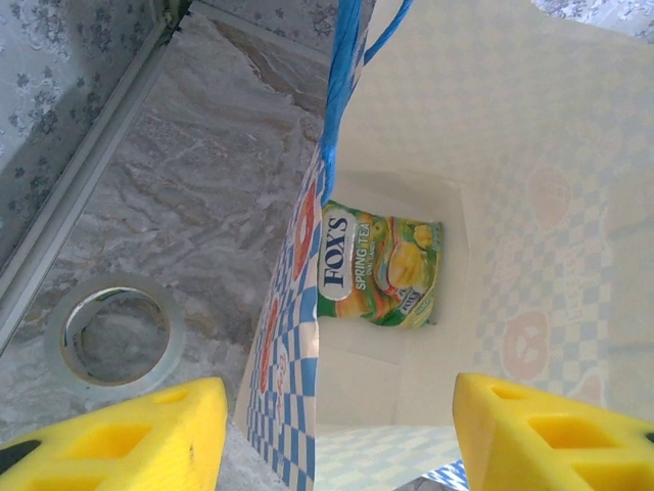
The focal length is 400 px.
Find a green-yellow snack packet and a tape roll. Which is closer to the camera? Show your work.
Green-yellow snack packet: at (378, 261), depth ≈ 41.5 cm
Tape roll: at (92, 296), depth ≈ 33.0 cm
Compare the depths: 33.0 < 41.5
Closer to the camera: tape roll
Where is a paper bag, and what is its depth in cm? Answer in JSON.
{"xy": [498, 123], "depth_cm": 31.7}
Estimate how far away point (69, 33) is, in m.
0.38
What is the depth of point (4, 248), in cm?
38.2
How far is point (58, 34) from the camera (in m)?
0.36
